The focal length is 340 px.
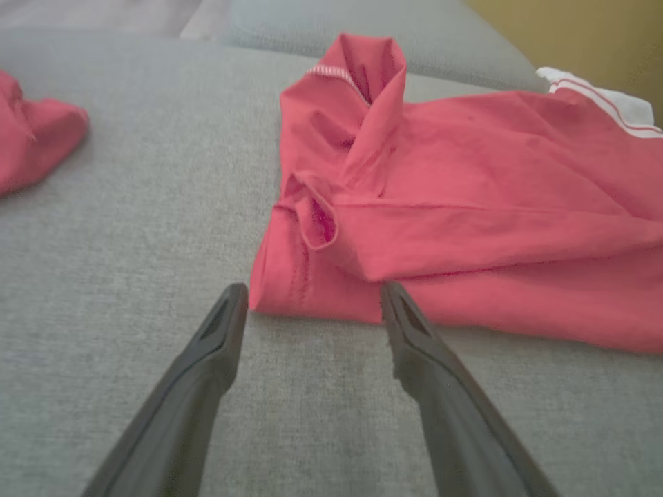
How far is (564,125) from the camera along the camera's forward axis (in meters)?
0.273

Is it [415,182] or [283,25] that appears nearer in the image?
[415,182]

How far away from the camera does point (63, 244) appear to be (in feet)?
0.437

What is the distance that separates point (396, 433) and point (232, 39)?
54.7cm

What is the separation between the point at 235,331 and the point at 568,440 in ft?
0.442

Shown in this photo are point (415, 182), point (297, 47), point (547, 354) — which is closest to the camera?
point (547, 354)

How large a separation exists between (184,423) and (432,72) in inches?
22.70

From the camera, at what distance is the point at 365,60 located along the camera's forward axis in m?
0.214

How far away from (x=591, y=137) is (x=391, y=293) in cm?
28.1

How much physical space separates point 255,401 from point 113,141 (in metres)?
0.162

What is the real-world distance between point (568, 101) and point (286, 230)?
26.6 centimetres

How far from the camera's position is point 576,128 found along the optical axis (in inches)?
10.90

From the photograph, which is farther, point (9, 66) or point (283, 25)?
point (283, 25)

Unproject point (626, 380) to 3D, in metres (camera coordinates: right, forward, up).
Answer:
(0.131, 0.148, -0.059)

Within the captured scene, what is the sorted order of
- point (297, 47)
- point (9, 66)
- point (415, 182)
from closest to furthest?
point (415, 182)
point (9, 66)
point (297, 47)

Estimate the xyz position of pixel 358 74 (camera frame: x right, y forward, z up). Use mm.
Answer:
(17, 216, 109)

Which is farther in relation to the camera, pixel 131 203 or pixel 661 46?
pixel 661 46

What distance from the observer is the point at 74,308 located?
0.387 ft

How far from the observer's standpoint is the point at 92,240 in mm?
137

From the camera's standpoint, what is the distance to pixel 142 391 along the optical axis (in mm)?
107

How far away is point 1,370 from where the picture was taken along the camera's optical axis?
101 mm

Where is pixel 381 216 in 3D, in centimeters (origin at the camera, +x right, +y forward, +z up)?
(2.2, 15.1, 1.4)

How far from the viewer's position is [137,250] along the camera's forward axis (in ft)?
0.455
